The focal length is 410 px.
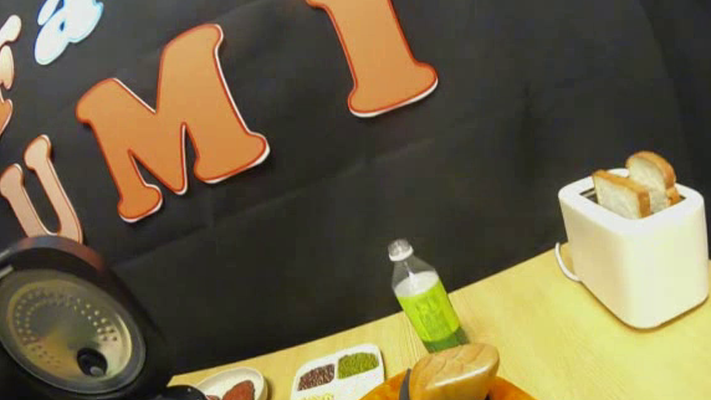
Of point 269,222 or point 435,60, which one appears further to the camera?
point 269,222

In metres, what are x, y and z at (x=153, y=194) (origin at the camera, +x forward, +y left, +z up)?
(0.726, 0.409, 0.012)

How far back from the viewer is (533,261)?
0.691m

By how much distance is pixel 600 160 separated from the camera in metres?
0.679

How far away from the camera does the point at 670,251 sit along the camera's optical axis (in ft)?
1.031

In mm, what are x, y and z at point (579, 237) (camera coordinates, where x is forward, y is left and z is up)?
(480, -305, -61)

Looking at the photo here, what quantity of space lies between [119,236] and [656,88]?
121.1 cm

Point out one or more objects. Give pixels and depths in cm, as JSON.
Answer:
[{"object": "small dish", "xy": [236, 395], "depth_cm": 62.2}, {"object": "green bottle", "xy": [424, 298], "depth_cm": 48.1}, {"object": "white toaster", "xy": [634, 250], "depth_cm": 33.4}, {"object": "wooden spoon", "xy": [455, 386], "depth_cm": 10.1}]

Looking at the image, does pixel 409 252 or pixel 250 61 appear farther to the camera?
pixel 250 61

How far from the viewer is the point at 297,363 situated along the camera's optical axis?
0.695 metres

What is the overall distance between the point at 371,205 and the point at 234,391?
0.481 metres

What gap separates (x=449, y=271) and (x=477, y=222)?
0.400 feet

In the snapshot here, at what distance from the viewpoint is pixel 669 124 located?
2.131 ft

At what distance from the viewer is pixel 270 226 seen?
73.7 centimetres

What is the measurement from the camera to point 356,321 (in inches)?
30.52

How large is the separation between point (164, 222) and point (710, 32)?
3.767 feet

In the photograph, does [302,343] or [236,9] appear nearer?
[236,9]

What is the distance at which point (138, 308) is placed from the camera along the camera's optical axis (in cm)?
39.6
